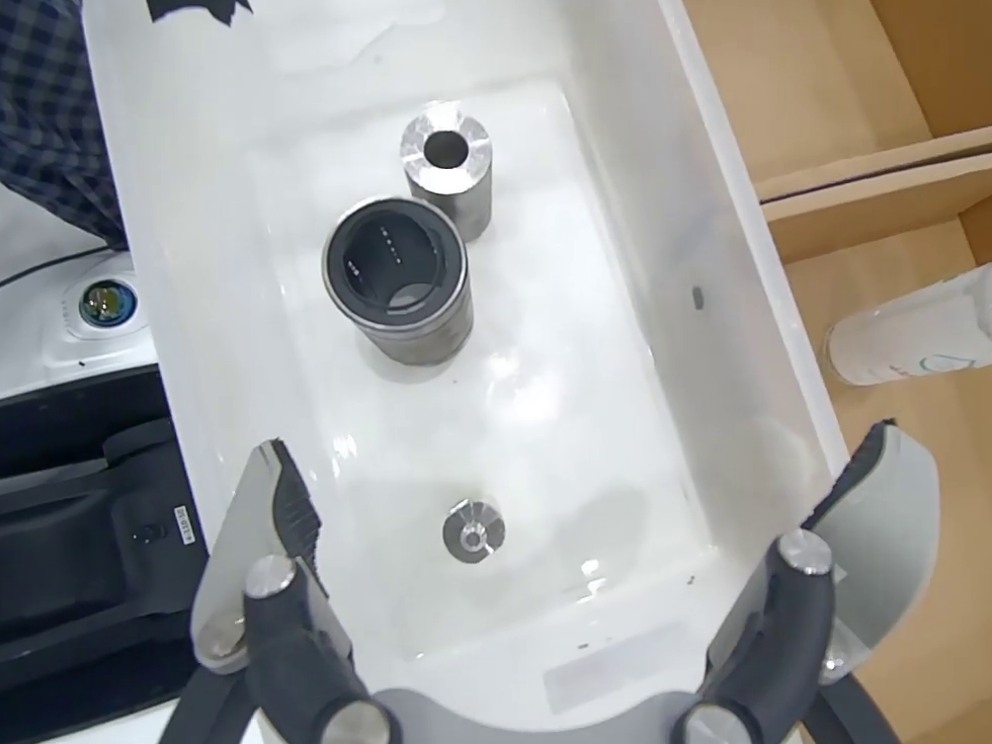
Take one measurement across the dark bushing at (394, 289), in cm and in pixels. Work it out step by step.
Actual span ≈ 4.9 cm
Edge pixels: (358, 326), (455, 229)
Apparent span = √((455 − 358)² + (326 − 229)²) = 137 px
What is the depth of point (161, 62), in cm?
17.4
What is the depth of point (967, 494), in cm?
26.4
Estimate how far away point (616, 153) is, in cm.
23.3
